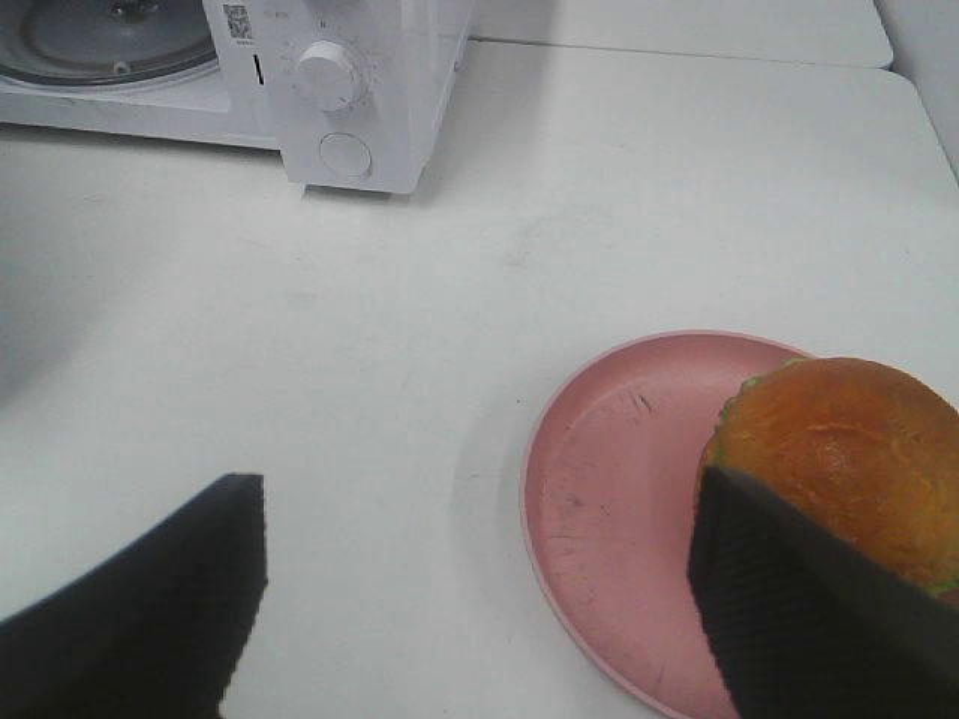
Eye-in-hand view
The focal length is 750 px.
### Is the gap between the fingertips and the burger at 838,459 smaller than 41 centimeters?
Yes

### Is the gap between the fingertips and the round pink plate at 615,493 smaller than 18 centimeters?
No

